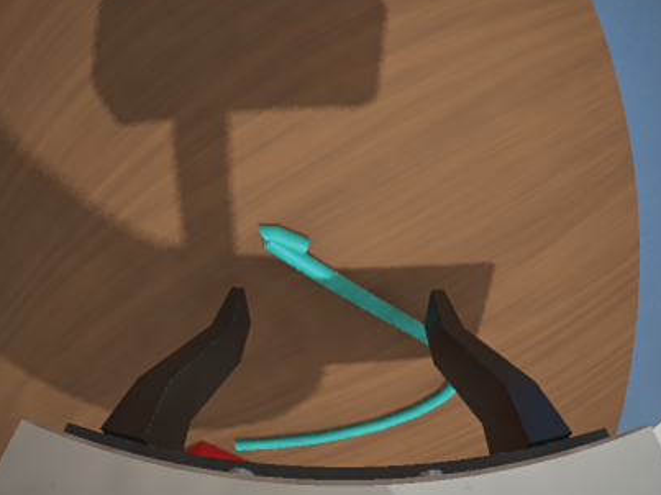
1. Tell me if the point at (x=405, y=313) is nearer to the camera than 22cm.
yes
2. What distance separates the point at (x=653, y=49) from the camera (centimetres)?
The depth at the point at (x=653, y=49) is 83.5cm.
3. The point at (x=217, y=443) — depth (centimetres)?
The point at (x=217, y=443) sits 16.3cm from the camera.
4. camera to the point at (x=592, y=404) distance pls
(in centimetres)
Measured from the camera, the point at (x=592, y=404) is 18.2cm away.
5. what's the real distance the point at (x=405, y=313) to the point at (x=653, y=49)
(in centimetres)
The actual distance between the point at (x=405, y=313) and the point at (x=653, y=49) is close to 169.3cm.
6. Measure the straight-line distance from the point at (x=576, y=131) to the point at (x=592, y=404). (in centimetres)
The vector from the point at (x=576, y=131) to the point at (x=592, y=404) has a length of 19.9cm.
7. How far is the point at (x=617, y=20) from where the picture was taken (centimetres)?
The point at (x=617, y=20) has a depth from the camera of 79.9cm.
